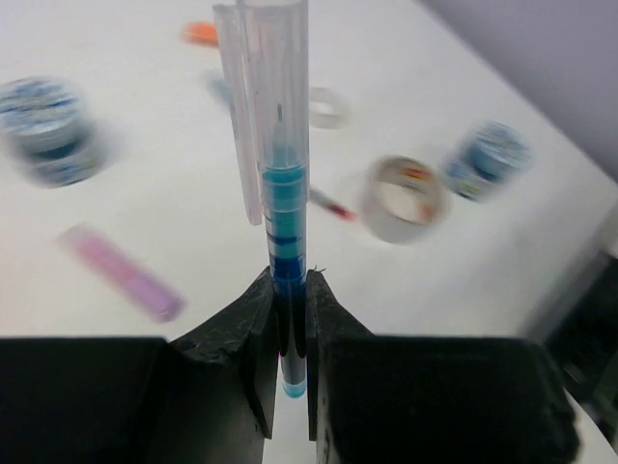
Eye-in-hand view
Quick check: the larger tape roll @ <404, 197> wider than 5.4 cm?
Yes.
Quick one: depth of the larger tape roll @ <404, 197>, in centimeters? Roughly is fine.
About 43 cm.
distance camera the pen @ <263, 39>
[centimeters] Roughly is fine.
About 8 cm.
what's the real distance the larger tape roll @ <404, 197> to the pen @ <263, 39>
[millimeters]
About 374 mm.
